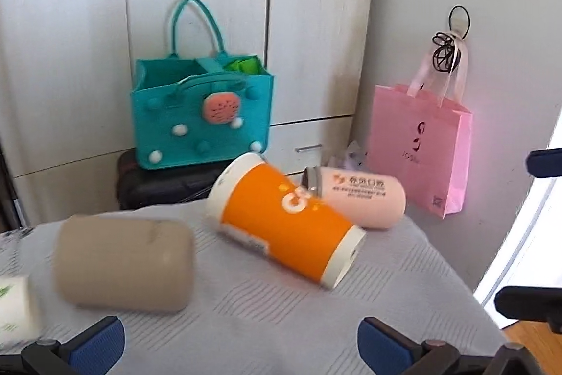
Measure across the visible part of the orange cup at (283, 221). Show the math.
True size ≈ 7.0 cm
Opposite edges: (262, 253), (306, 190)
Size in the image = √((306 − 262)² + (253 − 190)²) = 77 px
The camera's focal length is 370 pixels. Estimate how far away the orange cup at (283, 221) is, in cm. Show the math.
Distance from the camera = focal length × true size ÷ size in the image = 370 × 7.0 ÷ 77 = 33.6 cm
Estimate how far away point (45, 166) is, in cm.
82.9
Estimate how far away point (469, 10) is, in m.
0.604
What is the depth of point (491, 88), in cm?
62.1
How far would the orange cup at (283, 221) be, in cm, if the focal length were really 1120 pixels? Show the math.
Distance from the camera = focal length × true size ÷ size in the image = 1120 × 7.0 ÷ 77 = 101.8 cm
